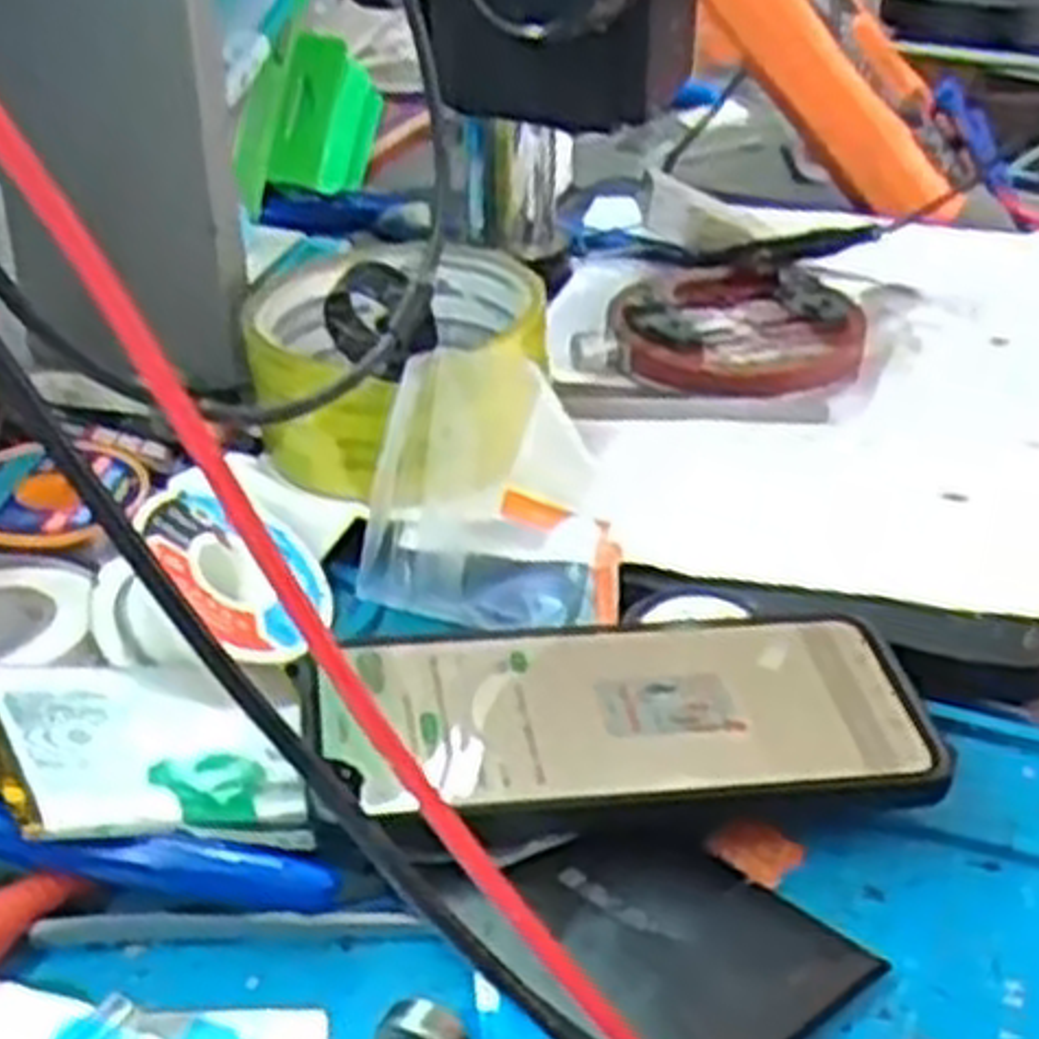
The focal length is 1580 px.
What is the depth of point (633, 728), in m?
0.381
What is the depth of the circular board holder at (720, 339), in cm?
56.0
